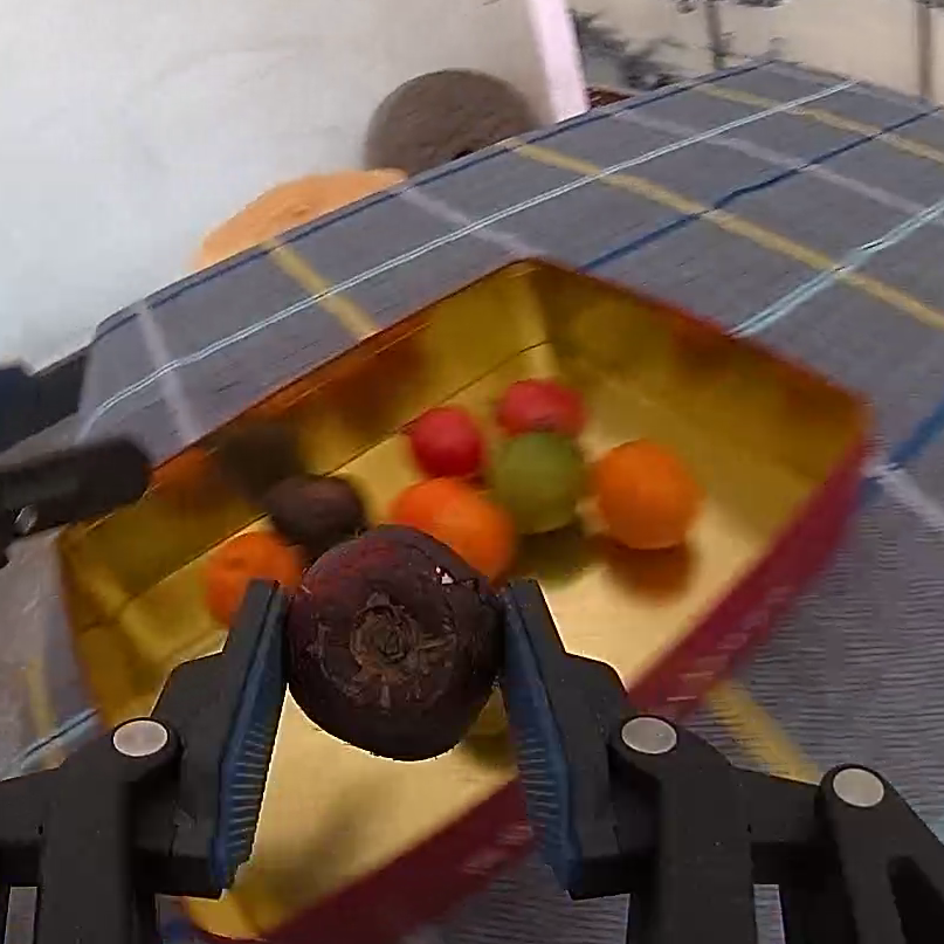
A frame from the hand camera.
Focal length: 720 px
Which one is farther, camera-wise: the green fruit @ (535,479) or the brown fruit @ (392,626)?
The green fruit
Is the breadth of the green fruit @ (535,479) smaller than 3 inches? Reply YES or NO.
YES
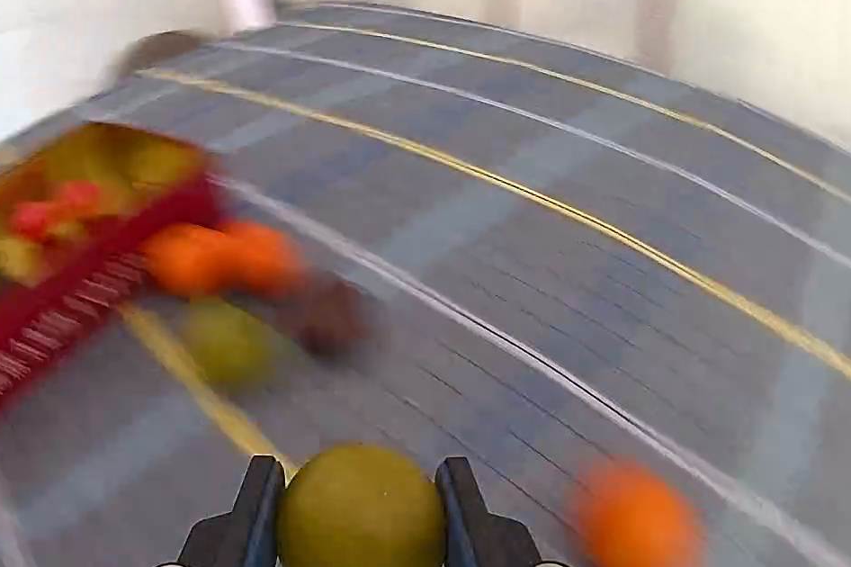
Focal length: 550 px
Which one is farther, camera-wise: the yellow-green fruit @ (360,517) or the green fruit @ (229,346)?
The green fruit
